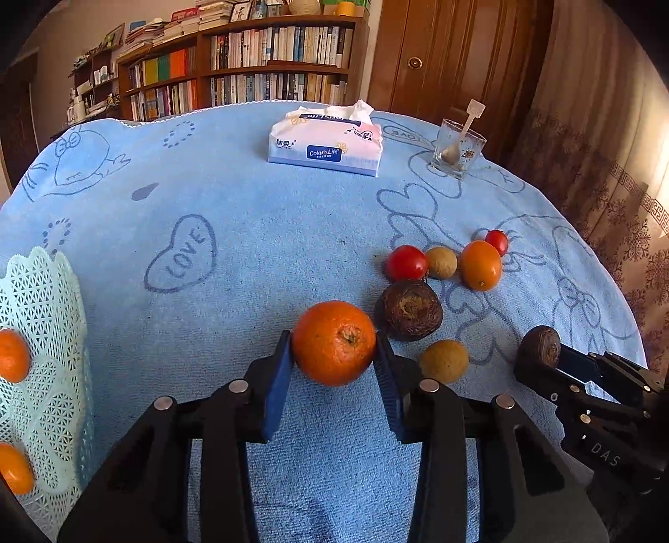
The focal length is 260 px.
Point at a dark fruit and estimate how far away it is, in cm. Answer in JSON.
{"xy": [409, 312], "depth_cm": 14.3}
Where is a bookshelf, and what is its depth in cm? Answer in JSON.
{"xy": [196, 74], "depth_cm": 94.2}
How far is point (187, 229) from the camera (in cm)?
18.7
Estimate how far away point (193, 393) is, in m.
0.111
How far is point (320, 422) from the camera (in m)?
0.113
